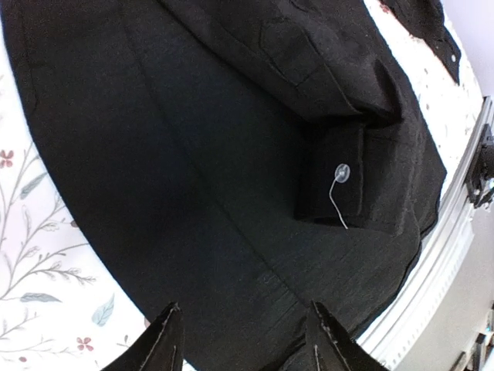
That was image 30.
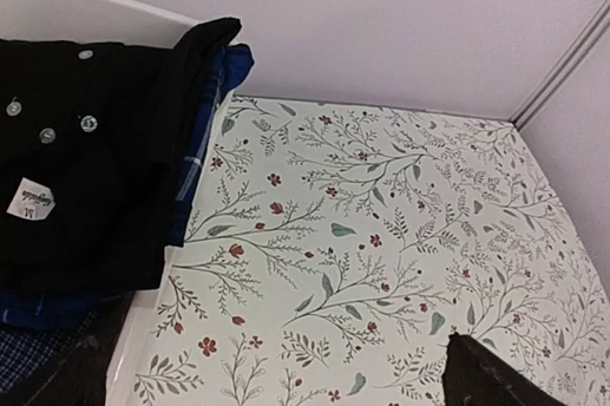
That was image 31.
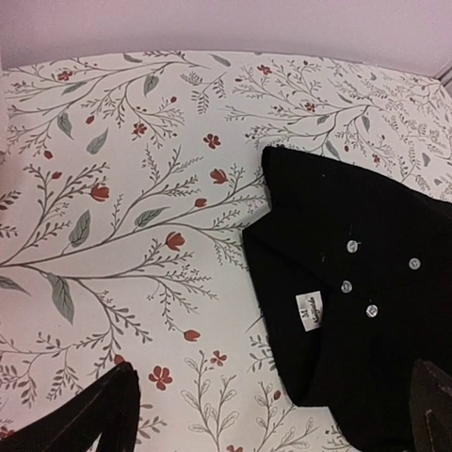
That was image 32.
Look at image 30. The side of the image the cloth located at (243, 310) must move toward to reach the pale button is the right.
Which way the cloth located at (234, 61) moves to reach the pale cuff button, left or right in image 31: left.
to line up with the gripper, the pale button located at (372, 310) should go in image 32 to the left.
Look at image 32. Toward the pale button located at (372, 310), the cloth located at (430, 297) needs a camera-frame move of 64 mm left, 8 mm down and 4 mm back.
